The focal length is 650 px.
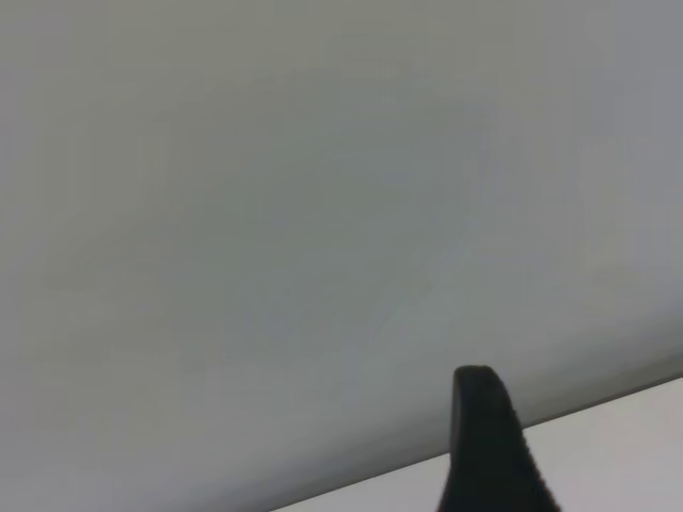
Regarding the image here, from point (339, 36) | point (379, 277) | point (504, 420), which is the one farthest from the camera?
point (379, 277)

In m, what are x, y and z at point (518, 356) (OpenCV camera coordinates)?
(0.145, 0.081, 0.564)

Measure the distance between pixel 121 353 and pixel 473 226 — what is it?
0.264m

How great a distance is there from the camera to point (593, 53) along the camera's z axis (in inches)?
15.33

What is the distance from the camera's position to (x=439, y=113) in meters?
0.397

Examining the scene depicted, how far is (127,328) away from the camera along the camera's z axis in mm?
449

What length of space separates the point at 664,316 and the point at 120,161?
463mm

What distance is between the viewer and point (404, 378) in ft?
1.797

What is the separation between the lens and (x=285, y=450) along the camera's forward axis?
0.572 m

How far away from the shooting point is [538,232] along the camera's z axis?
479mm

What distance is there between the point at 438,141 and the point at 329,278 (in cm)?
12.3

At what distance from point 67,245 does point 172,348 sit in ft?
0.358

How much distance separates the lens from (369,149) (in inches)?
15.90

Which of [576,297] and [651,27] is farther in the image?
[576,297]

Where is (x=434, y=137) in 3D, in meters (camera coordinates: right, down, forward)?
(0.054, -0.079, 0.409)

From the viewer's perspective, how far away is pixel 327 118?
1.252 feet

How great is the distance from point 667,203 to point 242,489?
1.392 feet

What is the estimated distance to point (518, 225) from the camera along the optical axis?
18.56 inches

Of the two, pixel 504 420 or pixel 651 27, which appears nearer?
pixel 504 420

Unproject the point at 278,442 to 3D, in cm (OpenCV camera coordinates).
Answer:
(-6.1, 15.4, 56.3)

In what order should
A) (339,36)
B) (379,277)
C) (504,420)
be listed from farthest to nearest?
1. (379,277)
2. (339,36)
3. (504,420)

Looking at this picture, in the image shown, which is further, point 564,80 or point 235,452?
point 235,452

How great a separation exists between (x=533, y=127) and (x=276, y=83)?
170 mm
